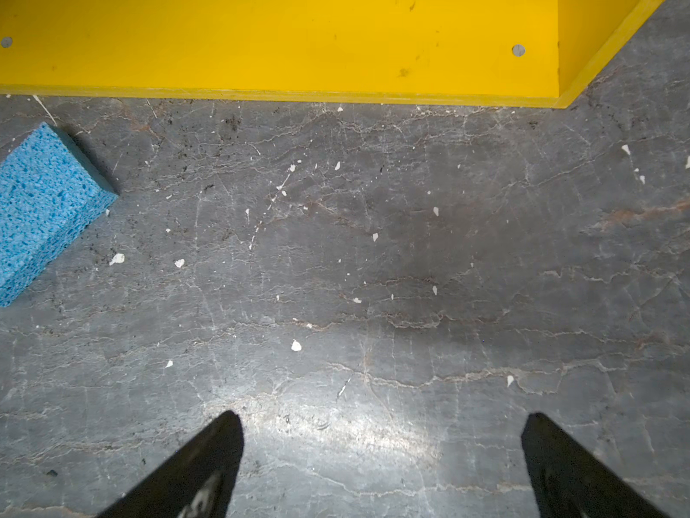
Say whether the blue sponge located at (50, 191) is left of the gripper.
yes

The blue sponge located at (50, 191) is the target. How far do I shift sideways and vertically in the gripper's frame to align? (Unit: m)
Shift 0.261 m left and 0.032 m up.

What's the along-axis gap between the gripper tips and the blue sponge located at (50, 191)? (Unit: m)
Something like 0.157 m.

